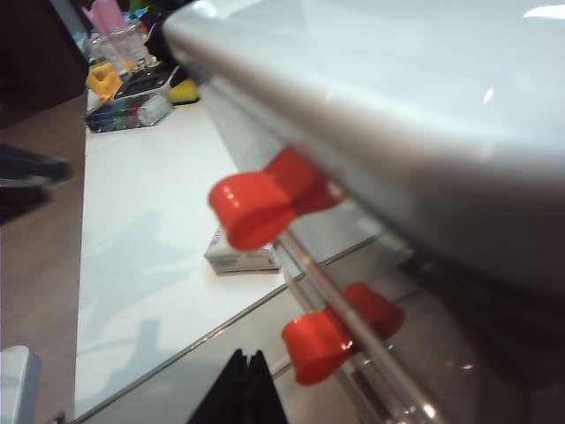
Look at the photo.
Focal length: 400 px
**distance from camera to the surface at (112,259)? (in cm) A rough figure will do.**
Around 49 centimeters

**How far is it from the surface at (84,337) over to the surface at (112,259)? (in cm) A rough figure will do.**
Around 12 centimeters

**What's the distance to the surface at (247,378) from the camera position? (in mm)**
Around 91 millimeters

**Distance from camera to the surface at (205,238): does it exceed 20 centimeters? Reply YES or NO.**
YES

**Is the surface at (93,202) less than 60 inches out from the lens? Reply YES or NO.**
YES

